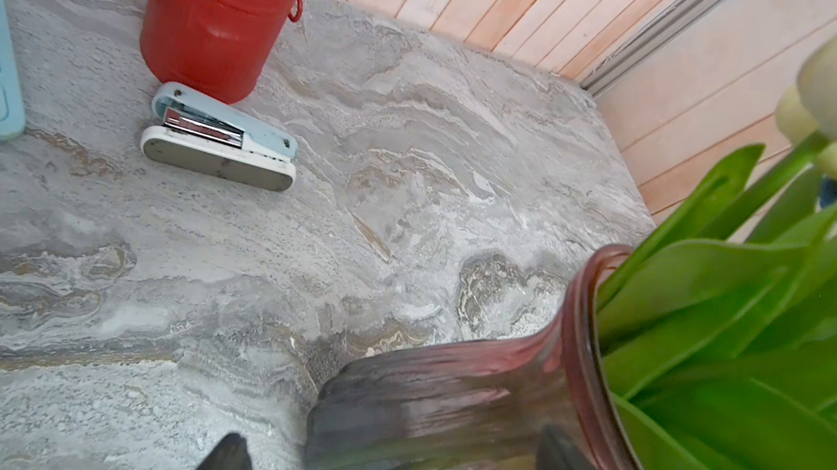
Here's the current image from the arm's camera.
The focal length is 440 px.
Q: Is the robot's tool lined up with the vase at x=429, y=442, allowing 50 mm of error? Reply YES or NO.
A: NO
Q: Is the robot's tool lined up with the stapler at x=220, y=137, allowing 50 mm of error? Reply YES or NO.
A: NO
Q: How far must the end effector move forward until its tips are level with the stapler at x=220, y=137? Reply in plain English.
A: The gripper's remaining advance to be level with the stapler at x=220, y=137 is 229 mm.
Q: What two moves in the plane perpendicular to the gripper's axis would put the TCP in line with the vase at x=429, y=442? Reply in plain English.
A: The sideways and vertical offset from the gripper's axis to the vase at x=429, y=442 is 15 mm right and 91 mm down.
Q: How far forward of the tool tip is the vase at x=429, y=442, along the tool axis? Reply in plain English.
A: For the fingertips to be even with the vase at x=429, y=442, the arm must advance 66 mm.
